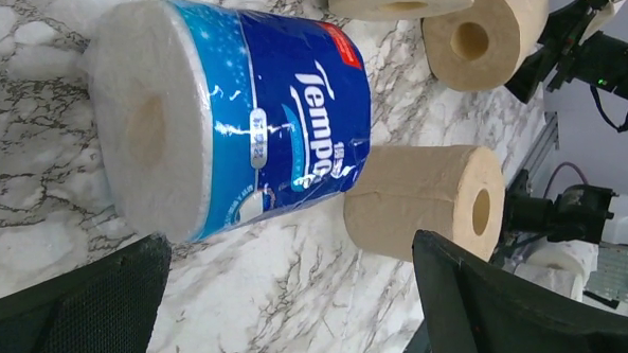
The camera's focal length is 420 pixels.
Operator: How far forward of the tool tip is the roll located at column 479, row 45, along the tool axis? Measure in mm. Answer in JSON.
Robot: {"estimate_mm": 322}
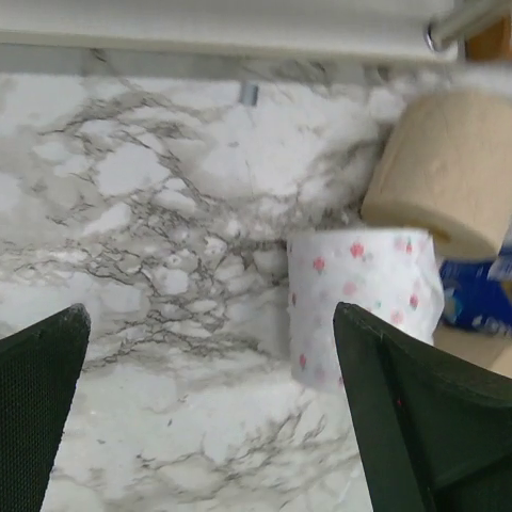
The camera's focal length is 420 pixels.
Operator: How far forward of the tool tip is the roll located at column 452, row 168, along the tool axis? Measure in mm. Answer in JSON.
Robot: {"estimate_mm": 175}
